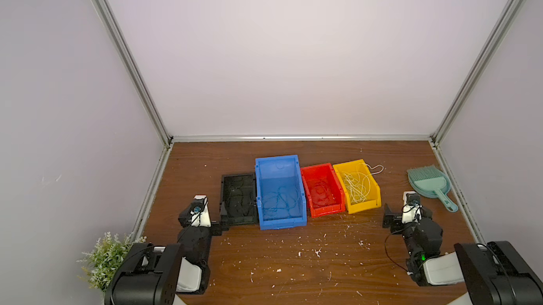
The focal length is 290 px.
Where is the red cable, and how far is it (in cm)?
(321, 194), 105.4 cm
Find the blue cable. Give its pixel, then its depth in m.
(285, 201), 1.037 m
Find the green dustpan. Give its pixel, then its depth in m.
(424, 181), 1.076 m
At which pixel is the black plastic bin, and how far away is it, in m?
(239, 207), 1.025 m
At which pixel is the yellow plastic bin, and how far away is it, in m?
(363, 193), 1.045 m
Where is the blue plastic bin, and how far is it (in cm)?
(280, 191), 106.5 cm
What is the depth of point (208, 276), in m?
0.737
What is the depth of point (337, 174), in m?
1.023
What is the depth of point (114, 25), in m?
0.873
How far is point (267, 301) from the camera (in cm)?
82.4
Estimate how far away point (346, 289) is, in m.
0.843
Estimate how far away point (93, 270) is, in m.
0.704
